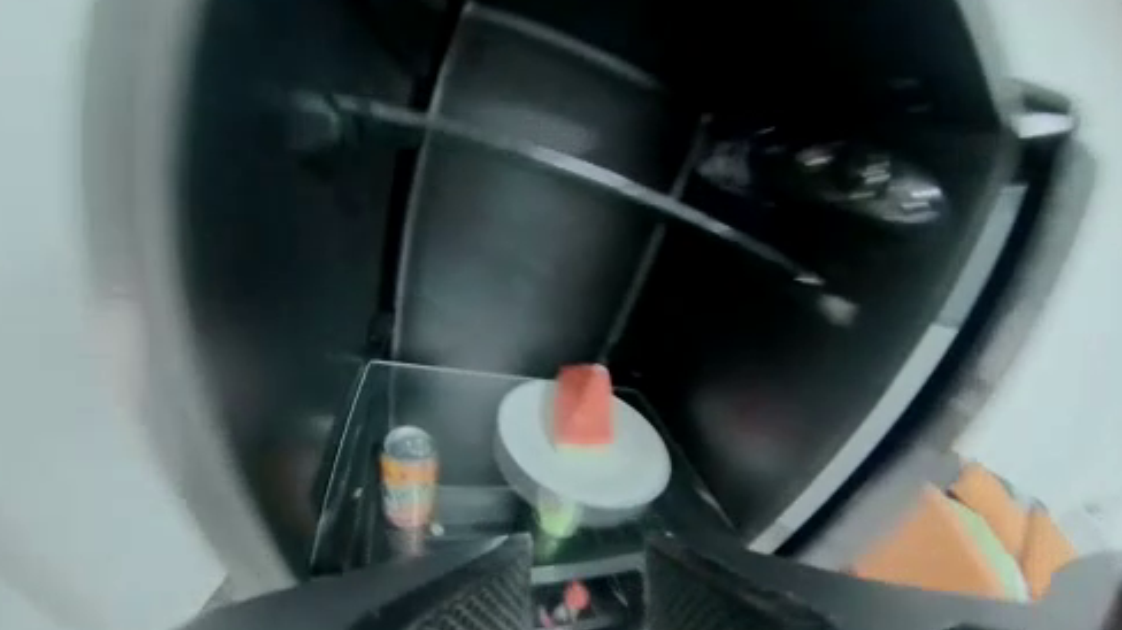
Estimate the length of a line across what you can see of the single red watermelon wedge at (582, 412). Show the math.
Actual size: about 6.6 cm
Endpoints: (582, 364), (582, 447)
Apparent size = 447 - 364 = 83 px
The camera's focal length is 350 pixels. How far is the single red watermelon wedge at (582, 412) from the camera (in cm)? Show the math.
Depth = focal length * actual size / apparent size = 350 * 6.6 / 83 = 27.8 cm
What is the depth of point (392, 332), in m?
0.351
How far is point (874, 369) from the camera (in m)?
0.191
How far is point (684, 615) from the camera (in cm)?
7.6
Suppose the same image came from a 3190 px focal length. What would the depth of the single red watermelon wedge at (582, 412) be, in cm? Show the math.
Depth = focal length * actual size / apparent size = 3190 * 6.6 / 83 = 253.7 cm
